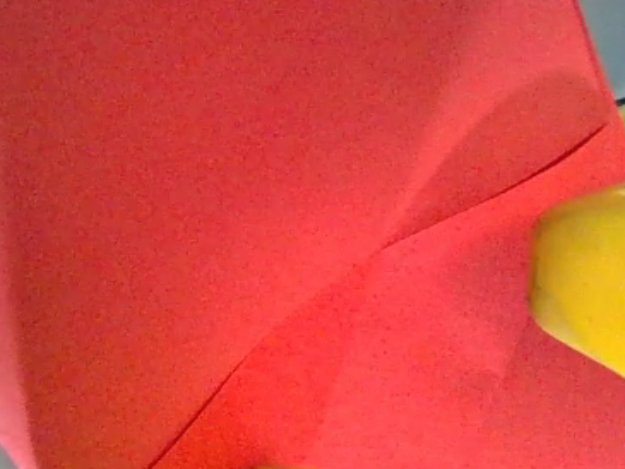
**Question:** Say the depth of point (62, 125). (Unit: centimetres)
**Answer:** 6cm.

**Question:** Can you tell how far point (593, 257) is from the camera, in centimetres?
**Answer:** 8cm.

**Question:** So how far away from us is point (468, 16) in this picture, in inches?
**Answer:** 4in.

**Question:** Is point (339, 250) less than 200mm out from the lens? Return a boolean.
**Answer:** True

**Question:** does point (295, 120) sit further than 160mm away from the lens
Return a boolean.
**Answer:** False

